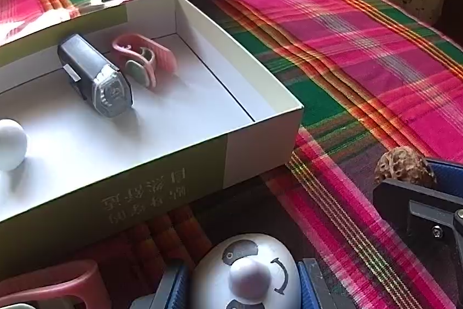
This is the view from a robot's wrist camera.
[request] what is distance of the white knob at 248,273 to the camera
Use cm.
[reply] 10.3
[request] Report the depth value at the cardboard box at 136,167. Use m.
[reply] 0.111
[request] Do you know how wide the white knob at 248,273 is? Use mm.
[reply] 13
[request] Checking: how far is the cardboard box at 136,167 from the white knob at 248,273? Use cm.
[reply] 5.1
